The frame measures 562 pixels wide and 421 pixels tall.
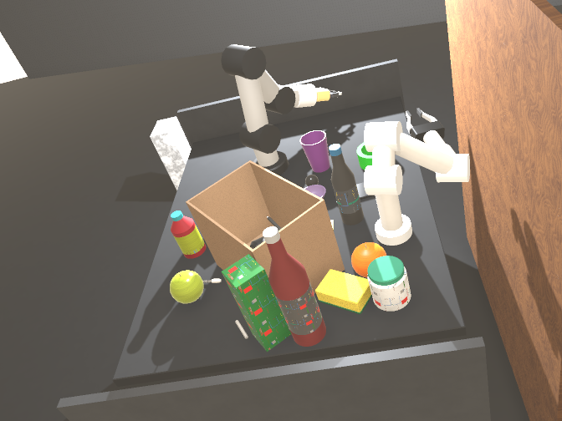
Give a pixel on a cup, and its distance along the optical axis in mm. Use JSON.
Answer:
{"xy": [316, 150], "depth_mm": 1584}

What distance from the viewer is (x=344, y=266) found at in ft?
4.25

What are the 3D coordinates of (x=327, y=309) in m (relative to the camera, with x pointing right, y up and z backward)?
(0.106, -0.226, -1.205)

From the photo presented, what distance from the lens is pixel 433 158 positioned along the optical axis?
1.25m

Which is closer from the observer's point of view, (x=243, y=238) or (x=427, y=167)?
(x=427, y=167)

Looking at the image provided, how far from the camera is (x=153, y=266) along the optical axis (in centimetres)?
151.1

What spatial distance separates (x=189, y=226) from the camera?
1.44m

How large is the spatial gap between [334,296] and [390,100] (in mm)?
944

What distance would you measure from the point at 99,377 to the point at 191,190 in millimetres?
1029

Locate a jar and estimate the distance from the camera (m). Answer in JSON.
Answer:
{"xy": [389, 283], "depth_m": 1.093}

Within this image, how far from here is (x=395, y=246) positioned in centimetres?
129.8

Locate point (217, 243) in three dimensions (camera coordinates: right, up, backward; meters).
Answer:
(-0.152, -0.080, -1.290)

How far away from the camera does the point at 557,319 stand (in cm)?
107.1

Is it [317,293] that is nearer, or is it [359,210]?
[317,293]

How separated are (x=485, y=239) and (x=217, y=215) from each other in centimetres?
97.0

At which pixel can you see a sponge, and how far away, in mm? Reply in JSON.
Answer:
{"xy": [344, 291], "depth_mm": 1178}

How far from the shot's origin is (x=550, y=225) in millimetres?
990

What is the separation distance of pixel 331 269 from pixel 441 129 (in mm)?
497

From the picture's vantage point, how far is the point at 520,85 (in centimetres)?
101.2

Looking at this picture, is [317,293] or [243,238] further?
[243,238]

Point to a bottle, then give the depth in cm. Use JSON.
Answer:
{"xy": [293, 292], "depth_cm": 104.0}
